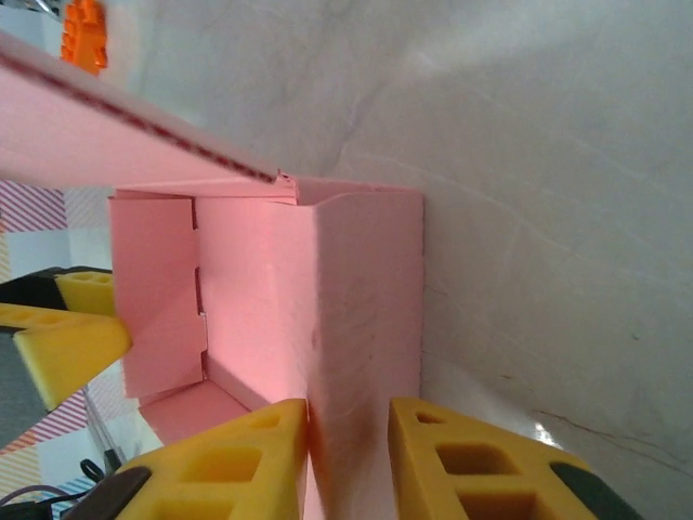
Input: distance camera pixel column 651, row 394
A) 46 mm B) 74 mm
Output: B
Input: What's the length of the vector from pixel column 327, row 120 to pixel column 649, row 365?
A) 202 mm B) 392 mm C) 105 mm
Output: C
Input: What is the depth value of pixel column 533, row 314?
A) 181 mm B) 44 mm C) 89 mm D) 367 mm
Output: C
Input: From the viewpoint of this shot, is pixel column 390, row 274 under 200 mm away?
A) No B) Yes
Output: B
